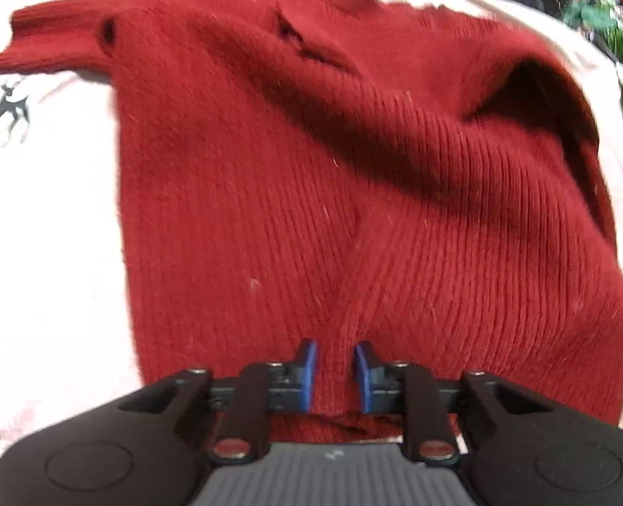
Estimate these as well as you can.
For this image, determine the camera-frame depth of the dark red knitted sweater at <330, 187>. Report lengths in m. Estimated at 0.224 m.
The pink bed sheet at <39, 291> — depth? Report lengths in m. 0.178 m, roughly.
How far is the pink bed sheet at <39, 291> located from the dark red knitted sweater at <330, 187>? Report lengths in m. About 0.207 m apart.
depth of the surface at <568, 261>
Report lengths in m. The depth is 0.176 m.
